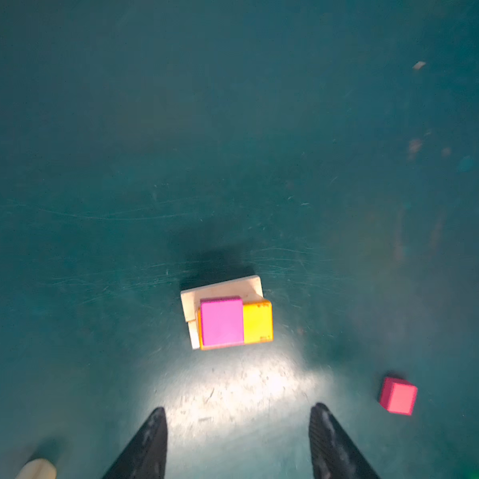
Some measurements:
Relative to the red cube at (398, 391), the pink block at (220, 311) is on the left in the image.
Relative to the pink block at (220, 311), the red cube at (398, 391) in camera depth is farther.
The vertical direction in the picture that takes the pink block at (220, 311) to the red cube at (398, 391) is down.
